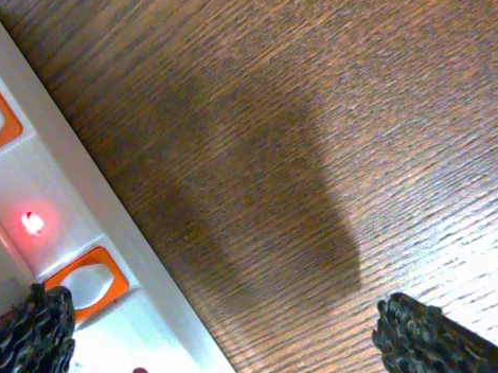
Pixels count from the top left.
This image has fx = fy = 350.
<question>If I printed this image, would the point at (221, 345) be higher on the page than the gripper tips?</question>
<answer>no</answer>
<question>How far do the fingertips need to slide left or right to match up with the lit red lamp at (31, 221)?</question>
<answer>2.2 inches to the left</answer>
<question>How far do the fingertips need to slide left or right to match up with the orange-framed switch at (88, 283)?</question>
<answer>1.6 inches to the left</answer>
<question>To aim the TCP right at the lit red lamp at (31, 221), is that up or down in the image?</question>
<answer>up</answer>
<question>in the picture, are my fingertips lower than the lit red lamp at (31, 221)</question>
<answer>yes</answer>
